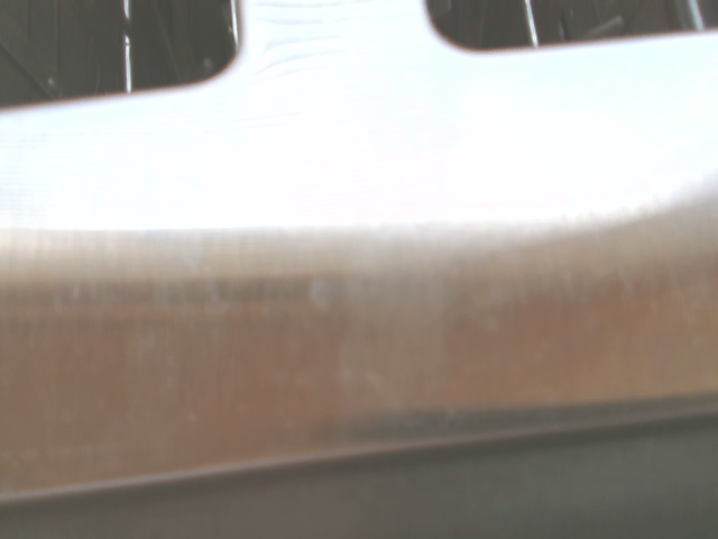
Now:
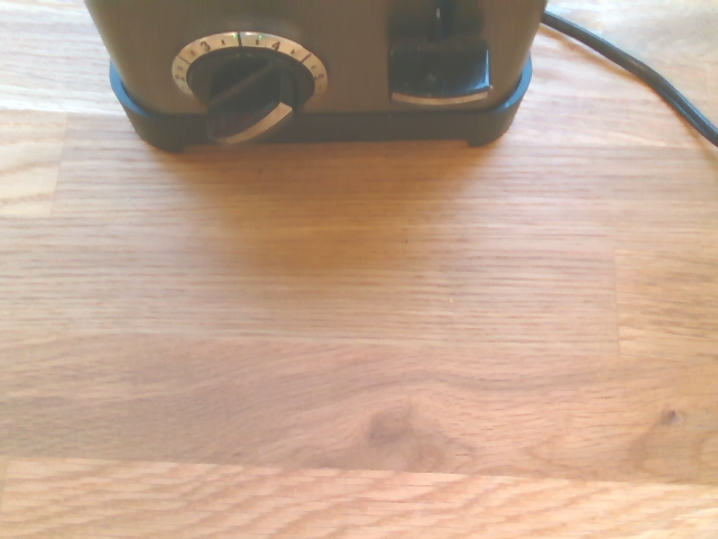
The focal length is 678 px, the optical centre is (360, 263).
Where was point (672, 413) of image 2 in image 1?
out of view
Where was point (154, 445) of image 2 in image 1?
out of view
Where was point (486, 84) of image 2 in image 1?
out of view
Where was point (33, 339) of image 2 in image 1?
out of view
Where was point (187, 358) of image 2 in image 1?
out of view
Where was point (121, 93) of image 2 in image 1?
out of view
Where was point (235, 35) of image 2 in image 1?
out of view
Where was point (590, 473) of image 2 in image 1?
out of view
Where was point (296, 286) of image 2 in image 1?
out of view
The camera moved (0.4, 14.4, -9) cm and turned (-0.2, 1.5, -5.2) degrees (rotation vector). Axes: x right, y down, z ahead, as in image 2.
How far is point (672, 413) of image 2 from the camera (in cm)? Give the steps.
Same point in image 1: out of view, so can't triangulate
Depth by eye ~ 28.4 cm
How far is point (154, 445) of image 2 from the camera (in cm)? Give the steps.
Same point in image 1: out of view, so can't triangulate
Depth by eye ~ 27.4 cm
